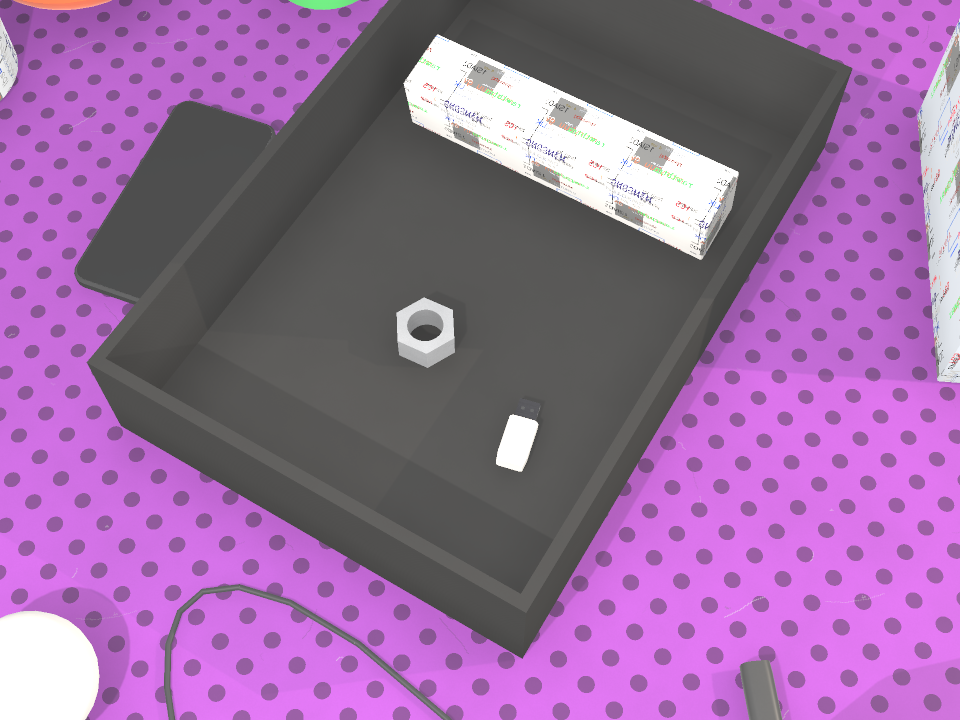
### Depth to the box near (571, 146), please. Report lengths in m. Answer in a sentence.
Its depth is about 0.796 meters.

### Checking: how far is the phone near (170, 197) from the spot at (541, 32)? Report lengths in m. Tell me briefly.
Estimated: 0.266 meters.

### what depth is the nut near (420, 317) at
Report lengths in m. Answer in a sentence.
That's 0.783 meters.

### Can you estimate how far the plug near (518, 436) is from the nut near (420, 317)? Report lengths in m. Tell me briefly.
Roughly 0.094 meters.

### I want to know how far the phone near (170, 197) is from the camera. Report lengths in m. Answer in a sentence.
It's about 0.828 meters away.

### Tell me the distance from the viewpoint to the plug near (518, 436). Report lengths in m. Answer in a sentence.
That's 0.747 meters.

